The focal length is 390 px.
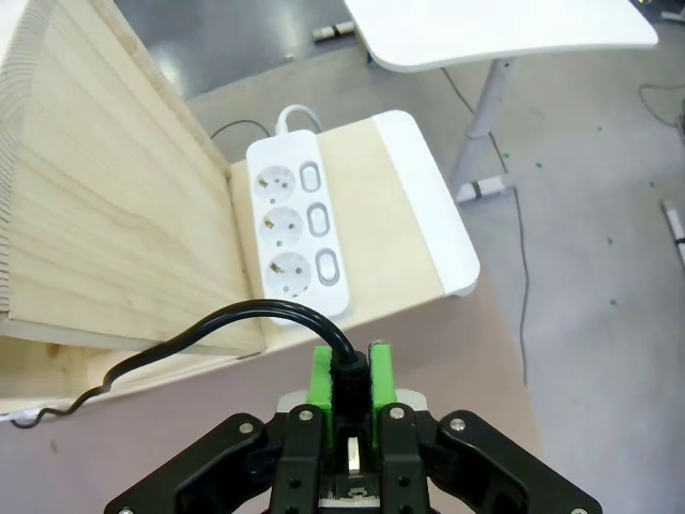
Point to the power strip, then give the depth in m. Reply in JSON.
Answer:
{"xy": [298, 220], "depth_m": 0.325}

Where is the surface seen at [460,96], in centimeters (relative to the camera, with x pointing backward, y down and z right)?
(-151.1, -72.8, 50.7)

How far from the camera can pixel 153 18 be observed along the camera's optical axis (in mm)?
1876

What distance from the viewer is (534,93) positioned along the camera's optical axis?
4.812ft

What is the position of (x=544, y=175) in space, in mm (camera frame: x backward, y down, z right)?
(-1366, -359, 798)

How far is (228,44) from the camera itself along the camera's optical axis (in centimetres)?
174.3

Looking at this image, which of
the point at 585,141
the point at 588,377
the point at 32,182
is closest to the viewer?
the point at 32,182

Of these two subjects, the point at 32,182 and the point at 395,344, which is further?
the point at 395,344

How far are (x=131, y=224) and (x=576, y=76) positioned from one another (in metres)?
2.011

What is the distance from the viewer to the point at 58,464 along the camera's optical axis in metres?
0.368

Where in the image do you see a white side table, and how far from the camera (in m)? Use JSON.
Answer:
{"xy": [503, 28], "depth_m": 0.482}

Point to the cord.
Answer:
(215, 327)

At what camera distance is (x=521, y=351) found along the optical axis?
122.1 centimetres

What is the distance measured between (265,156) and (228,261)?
0.106 meters

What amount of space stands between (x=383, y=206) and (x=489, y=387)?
8.27 inches

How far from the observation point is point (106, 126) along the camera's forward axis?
0.510 ft

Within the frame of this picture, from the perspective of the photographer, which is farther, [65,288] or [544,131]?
[544,131]

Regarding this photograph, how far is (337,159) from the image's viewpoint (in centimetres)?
37.6

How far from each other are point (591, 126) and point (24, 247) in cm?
188.7

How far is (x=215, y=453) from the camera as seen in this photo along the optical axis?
8.6cm
